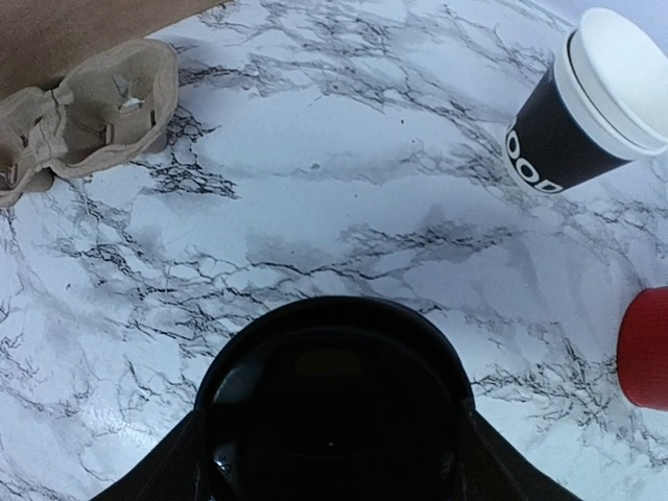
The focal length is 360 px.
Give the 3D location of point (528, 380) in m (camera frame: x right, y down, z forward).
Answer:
(0.141, 0.092, 0.212)

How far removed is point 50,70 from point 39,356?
24.7 centimetres

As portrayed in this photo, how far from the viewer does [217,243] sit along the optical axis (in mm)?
226

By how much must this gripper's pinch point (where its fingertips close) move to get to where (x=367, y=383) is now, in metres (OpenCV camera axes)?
(0.011, -0.014, 0.000)

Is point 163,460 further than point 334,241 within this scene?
No

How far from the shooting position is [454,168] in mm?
241

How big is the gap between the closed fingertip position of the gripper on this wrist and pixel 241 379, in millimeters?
29

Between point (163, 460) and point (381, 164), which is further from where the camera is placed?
point (381, 164)

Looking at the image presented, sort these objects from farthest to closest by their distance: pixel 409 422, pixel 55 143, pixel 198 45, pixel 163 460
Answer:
pixel 198 45, pixel 55 143, pixel 409 422, pixel 163 460

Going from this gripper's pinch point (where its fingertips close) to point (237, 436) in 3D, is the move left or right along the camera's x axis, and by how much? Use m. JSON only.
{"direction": "left", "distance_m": 0.026}

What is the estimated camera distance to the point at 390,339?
0.10 metres

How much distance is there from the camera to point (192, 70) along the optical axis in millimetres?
253

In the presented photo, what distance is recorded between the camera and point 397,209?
0.23 meters

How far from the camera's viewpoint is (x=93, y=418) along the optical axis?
0.20 m

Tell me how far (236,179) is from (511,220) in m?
0.20

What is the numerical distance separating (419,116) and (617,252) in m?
0.20

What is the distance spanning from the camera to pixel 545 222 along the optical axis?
23.5 centimetres

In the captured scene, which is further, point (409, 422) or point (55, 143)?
point (55, 143)

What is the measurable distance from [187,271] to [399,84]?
0.21m

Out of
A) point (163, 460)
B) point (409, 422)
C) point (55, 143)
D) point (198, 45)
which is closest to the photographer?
point (163, 460)

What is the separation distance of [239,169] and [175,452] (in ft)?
0.64

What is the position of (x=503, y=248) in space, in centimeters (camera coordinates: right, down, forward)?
(12.4, 0.1, 23.0)

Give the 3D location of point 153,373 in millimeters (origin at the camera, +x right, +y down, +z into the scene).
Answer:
(-112, 82, 207)

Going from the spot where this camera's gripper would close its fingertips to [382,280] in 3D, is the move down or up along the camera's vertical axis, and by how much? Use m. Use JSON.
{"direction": "up", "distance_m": 0.031}

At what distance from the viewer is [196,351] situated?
0.694ft

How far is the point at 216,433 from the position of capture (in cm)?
9.0

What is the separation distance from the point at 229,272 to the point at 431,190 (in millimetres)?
145
